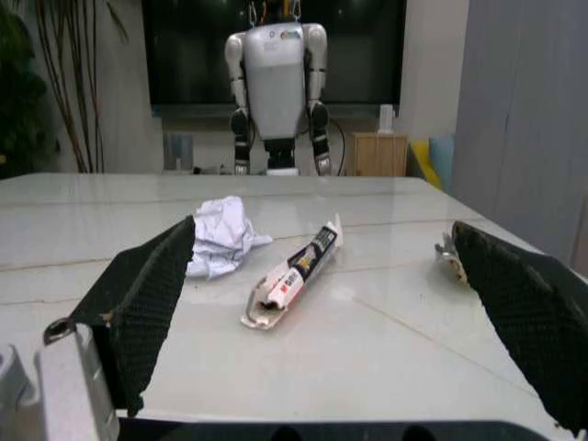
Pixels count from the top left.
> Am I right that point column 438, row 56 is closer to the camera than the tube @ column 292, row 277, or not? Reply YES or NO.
NO
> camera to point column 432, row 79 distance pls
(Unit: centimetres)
224.1 cm
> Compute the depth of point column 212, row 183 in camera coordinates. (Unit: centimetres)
85.5 cm
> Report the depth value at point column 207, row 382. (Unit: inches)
8.7 in
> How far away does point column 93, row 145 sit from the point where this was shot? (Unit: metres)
2.422 m
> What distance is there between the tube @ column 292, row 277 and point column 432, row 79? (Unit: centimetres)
236.6 cm
